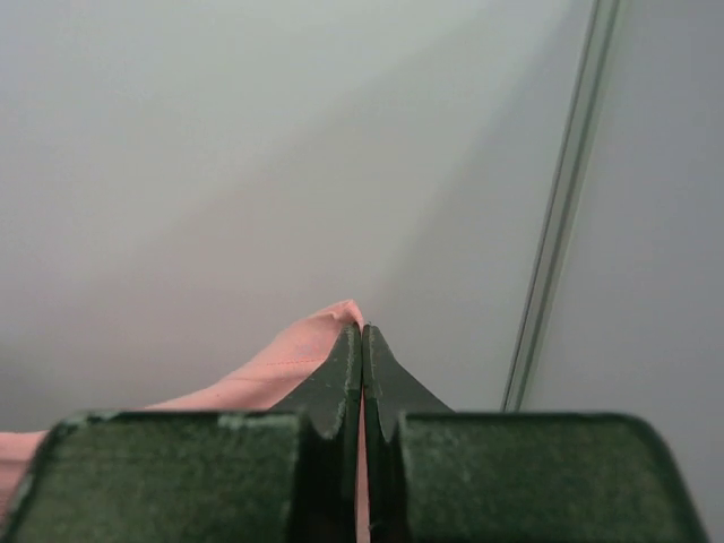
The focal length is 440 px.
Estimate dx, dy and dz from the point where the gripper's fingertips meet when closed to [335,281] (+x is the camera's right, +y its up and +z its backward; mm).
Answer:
(-44, 12, -510)

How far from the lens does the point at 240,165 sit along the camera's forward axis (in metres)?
0.593

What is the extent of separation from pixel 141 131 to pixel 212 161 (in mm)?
94

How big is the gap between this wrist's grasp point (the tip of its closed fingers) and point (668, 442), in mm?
415

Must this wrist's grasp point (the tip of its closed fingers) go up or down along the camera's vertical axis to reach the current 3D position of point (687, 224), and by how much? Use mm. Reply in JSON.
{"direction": "up", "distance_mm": 68}

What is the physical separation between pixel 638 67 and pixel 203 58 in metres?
0.510

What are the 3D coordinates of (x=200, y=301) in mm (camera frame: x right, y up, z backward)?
(-248, -37, -661)

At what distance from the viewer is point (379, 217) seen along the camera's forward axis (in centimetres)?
62.7

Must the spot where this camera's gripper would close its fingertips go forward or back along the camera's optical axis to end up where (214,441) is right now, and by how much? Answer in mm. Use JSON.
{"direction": "back", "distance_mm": 117}

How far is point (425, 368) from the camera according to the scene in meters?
0.723

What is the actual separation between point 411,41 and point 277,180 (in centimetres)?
24.6

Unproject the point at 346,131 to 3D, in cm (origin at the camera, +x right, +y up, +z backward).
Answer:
(-2.6, 19.1, -58.4)

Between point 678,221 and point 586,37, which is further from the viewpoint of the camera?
point 586,37

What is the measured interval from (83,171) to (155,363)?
30.4 cm

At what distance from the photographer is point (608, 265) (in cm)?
52.4

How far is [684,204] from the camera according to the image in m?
0.418

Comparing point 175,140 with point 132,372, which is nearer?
point 175,140

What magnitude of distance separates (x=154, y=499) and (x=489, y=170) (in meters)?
0.629

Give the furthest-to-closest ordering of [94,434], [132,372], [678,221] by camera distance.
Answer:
[132,372], [678,221], [94,434]

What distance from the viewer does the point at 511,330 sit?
0.702 metres

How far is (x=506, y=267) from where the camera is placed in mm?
662

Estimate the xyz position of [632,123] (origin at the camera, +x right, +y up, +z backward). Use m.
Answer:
(0.300, 0.172, -0.493)

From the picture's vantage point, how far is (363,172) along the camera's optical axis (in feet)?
1.982

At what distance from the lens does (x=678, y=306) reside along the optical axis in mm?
416

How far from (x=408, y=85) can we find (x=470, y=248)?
0.240 m

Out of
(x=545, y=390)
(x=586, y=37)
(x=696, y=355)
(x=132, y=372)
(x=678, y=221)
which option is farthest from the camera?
(x=132, y=372)

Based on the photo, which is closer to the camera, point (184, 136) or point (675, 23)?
point (675, 23)
